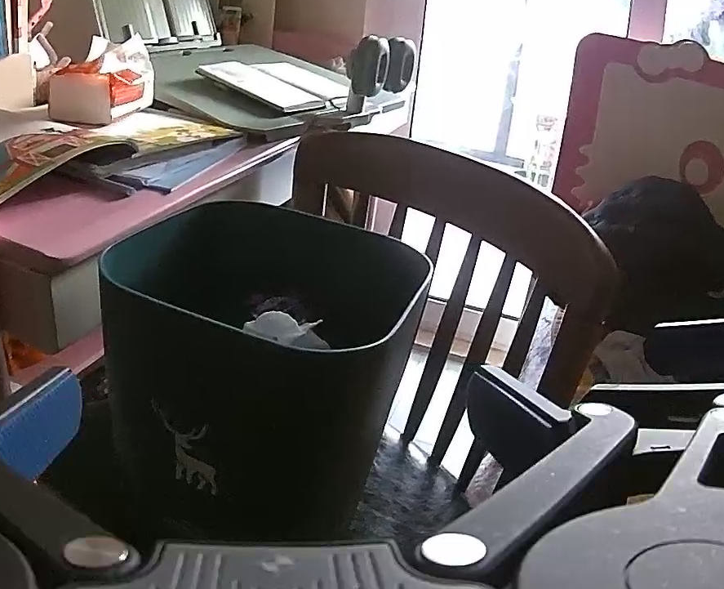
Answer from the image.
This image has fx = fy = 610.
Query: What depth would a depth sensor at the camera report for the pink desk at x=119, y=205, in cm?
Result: 50.7 centimeters.
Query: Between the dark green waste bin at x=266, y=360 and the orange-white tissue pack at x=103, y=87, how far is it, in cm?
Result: 45.5 centimeters.
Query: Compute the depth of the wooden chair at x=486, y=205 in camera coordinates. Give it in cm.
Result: 64.6 centimeters.
